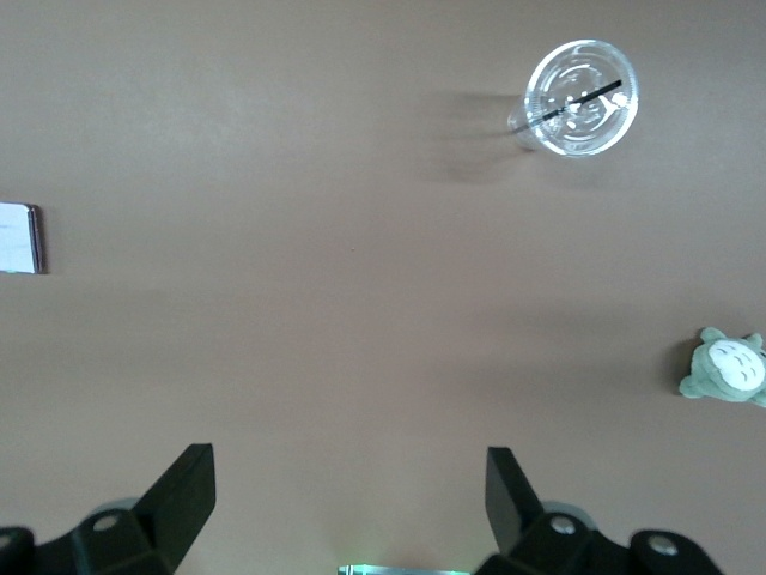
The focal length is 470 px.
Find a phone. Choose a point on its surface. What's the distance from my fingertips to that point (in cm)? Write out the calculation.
Where the fingertips would meet: pixel (355, 458), depth ≈ 16.4 cm
Phone: pixel (19, 218), depth ≈ 55.4 cm
Forward = object depth - fingertip depth = 55.4 - 16.4 = 39.0 cm
Right of the fingertips ≈ -43.2 cm
Down from the fingertips ≈ -14.5 cm
Total distance = √(forward² + right² + down²) = √(39.0² + (-43.2)² + (-14.5)²) = 60.0 cm
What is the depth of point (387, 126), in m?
0.545
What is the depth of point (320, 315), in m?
0.596
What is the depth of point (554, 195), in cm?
55.9
